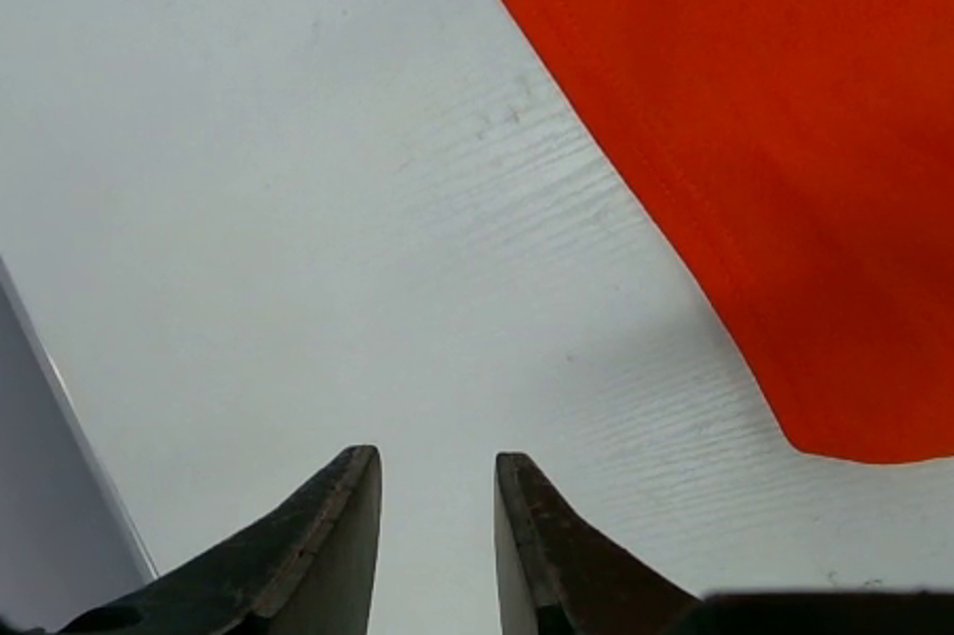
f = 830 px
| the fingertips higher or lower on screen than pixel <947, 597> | higher |
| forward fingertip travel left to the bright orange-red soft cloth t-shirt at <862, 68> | 11.9 cm |
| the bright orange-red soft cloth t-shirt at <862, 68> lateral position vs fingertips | right 11.0 cm |
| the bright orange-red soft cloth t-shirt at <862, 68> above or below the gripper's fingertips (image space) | above |
